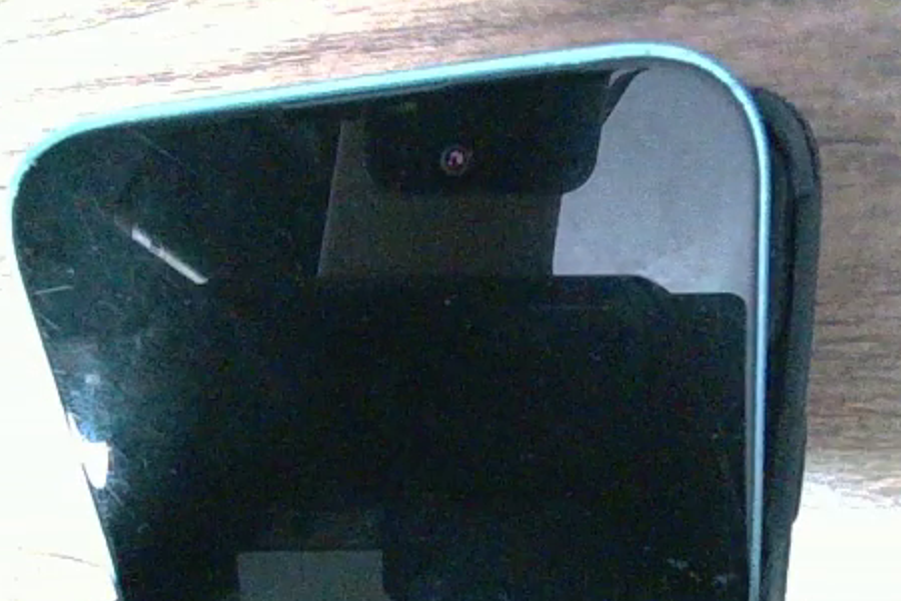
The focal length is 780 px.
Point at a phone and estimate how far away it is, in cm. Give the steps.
Location: (405, 343)
Edge pixels: (85, 448), (761, 448)
Size in pixels = 761 − 85 = 676 px
Physical size ≈ 7.4 cm
Depth = focal length × physical size / size in pixels = 780 × 7.4 / 676 = 8.5 cm
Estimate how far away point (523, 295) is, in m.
0.082
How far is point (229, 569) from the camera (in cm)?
9.1
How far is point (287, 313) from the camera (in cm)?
8.4
